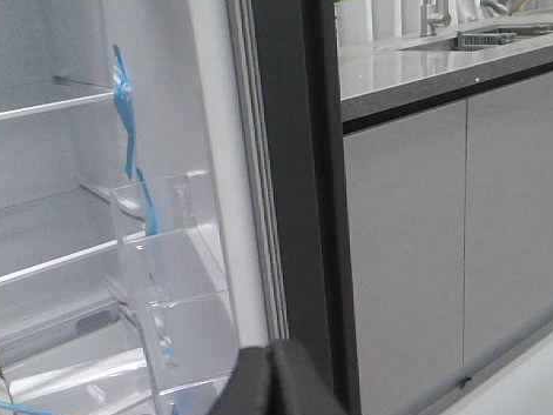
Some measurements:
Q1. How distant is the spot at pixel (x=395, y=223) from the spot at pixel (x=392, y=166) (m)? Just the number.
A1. 0.12

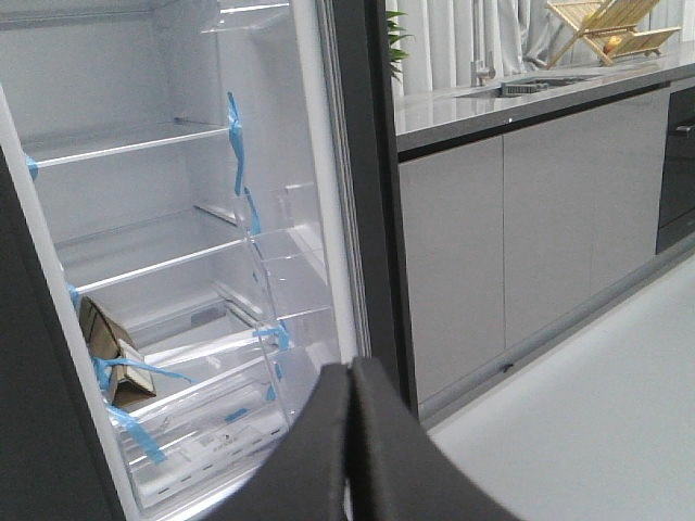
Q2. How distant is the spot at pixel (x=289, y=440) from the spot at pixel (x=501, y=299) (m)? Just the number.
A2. 1.51

